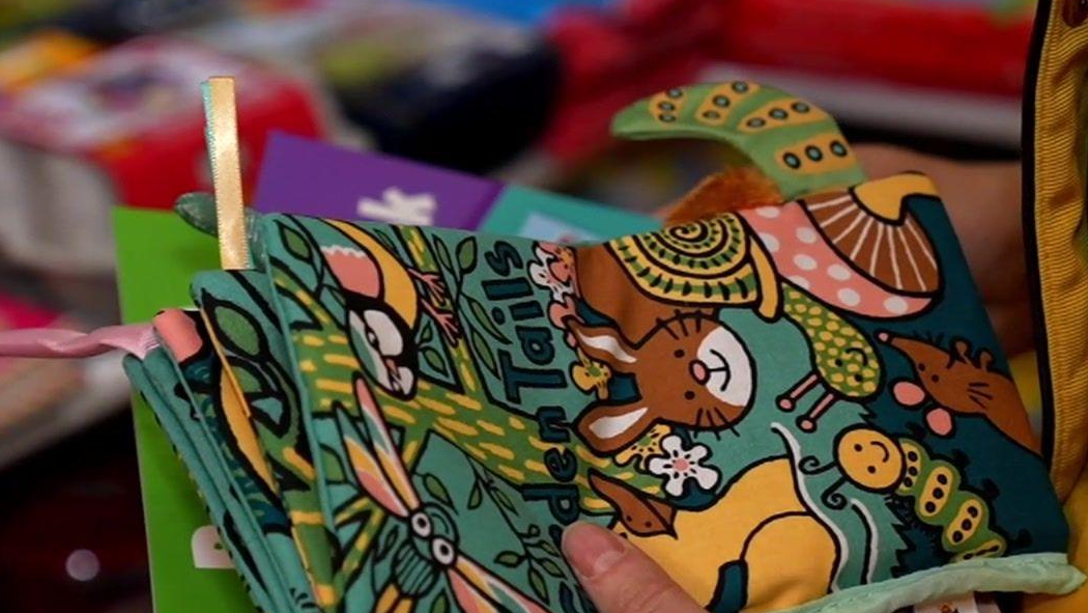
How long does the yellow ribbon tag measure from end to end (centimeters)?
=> 4.6 cm.
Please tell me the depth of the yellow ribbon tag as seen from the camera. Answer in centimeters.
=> 67.5 cm.
